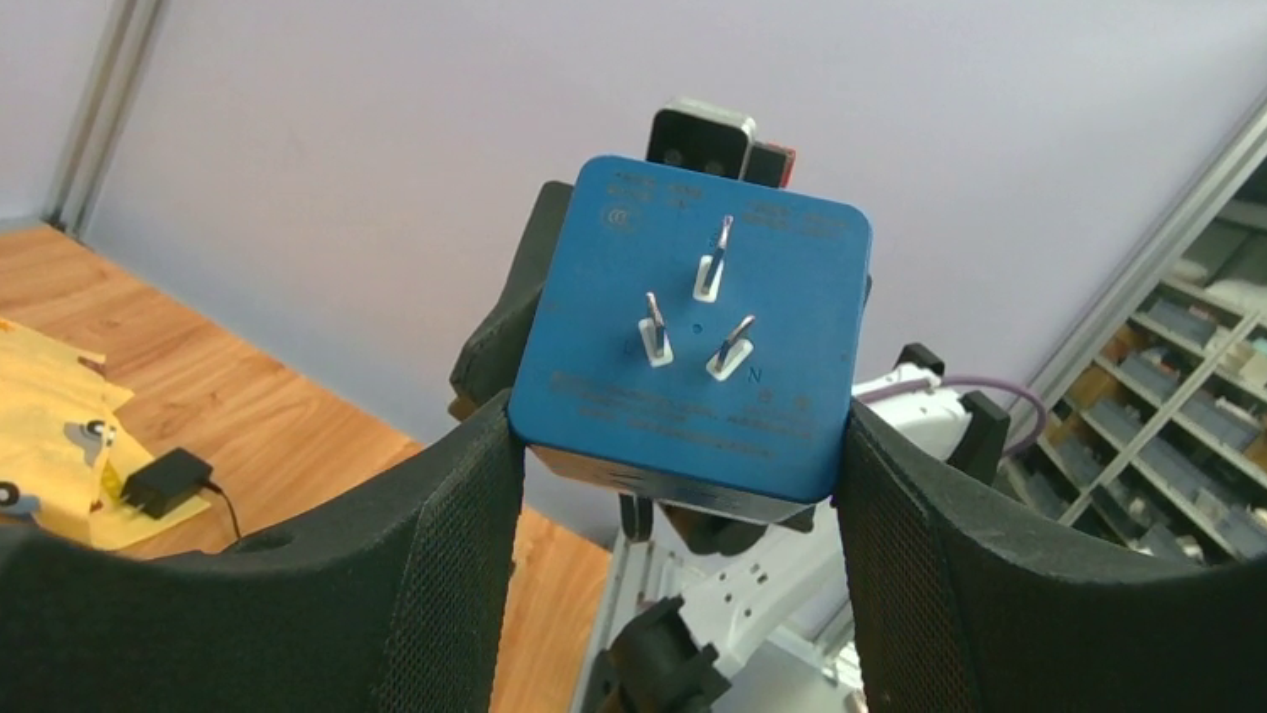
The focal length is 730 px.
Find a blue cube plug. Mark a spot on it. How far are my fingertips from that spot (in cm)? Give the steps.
Where the fingertips would meet: at (683, 406), depth ≈ 14.9 cm
Blue cube plug: at (693, 342), depth ≈ 13.1 cm
Ahead = object depth - fingertip depth = 13.1 - 14.9 = -1.8 cm
Right of the fingertips ≈ 0.2 cm
Down from the fingertips ≈ -1.4 cm
Total distance = sqrt(ahead^2 + right^2 + down^2) = sqrt((-1.8)^2 + 0.2^2 + (-1.4)^2) = 2.3 cm
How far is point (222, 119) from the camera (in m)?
0.79
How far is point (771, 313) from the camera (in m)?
0.13
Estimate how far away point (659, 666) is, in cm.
52.6
